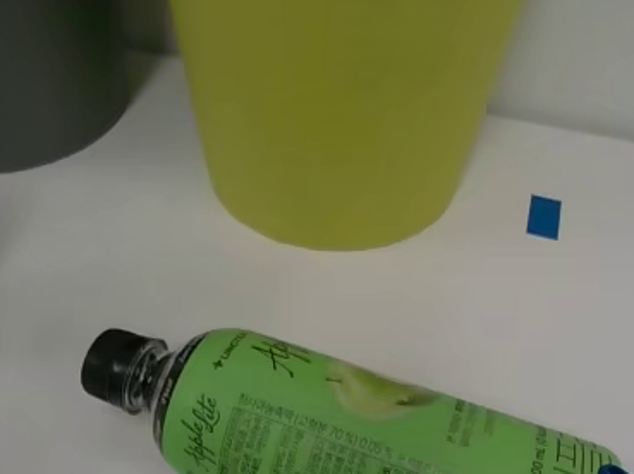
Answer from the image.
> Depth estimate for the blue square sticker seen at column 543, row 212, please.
I'd say 41.4 cm.
